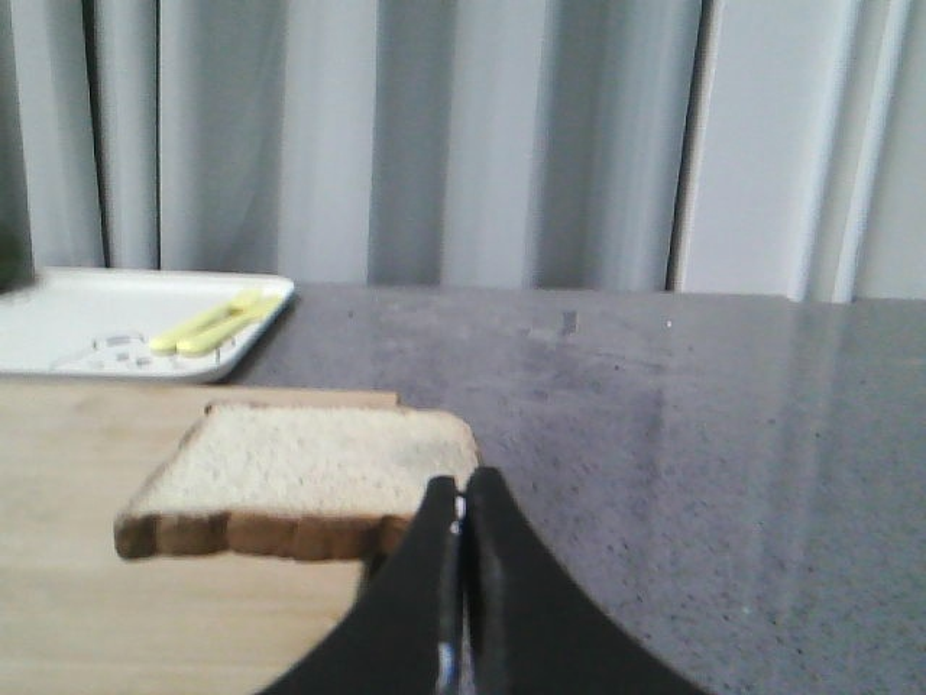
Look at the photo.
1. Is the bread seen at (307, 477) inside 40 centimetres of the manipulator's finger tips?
Yep.
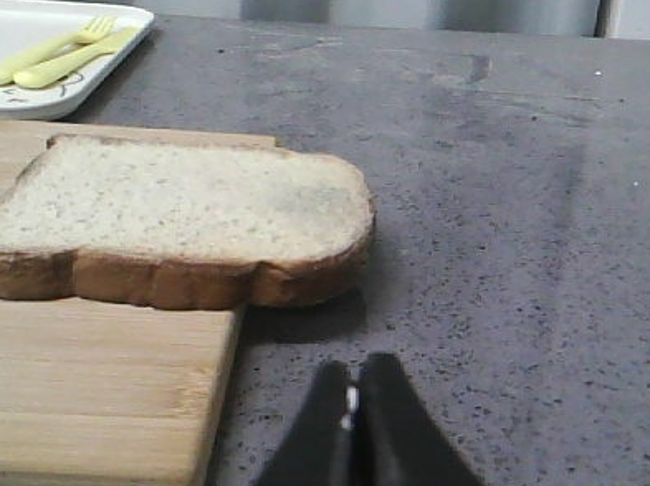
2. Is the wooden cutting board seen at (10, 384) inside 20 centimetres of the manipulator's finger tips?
Yep.
